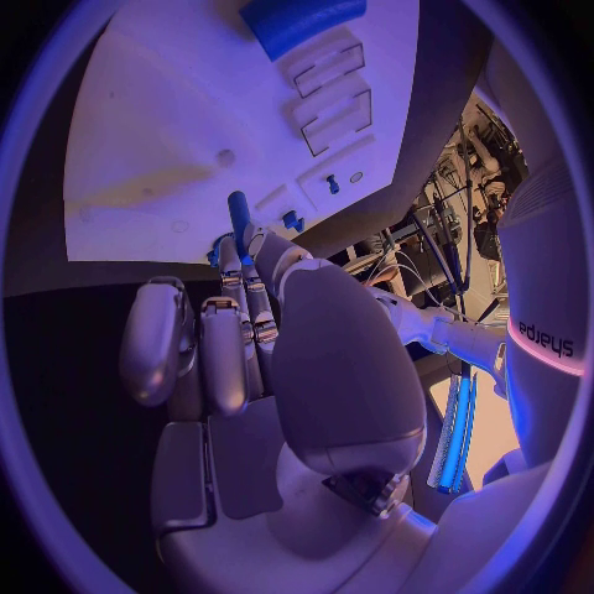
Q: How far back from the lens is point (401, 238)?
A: Roughly 121.7 centimeters from the viewpoint.
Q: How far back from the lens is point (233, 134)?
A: Roughly 11.1 centimeters from the viewpoint.
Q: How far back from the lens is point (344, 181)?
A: Roughly 22.6 centimeters from the viewpoint.
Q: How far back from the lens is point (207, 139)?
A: Roughly 10.4 centimeters from the viewpoint.
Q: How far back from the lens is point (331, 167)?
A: Roughly 18.8 centimeters from the viewpoint.
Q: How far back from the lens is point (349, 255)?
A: Roughly 154.7 centimeters from the viewpoint.
